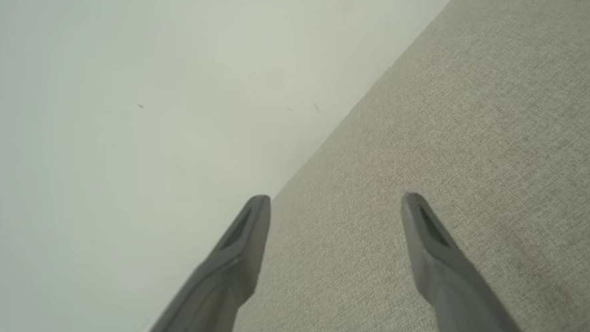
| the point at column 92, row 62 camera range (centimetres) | 61 |
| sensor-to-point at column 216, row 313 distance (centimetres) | 7 |
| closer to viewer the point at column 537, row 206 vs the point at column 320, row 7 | point at column 537, row 206 |
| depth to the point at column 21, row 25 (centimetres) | 59 |
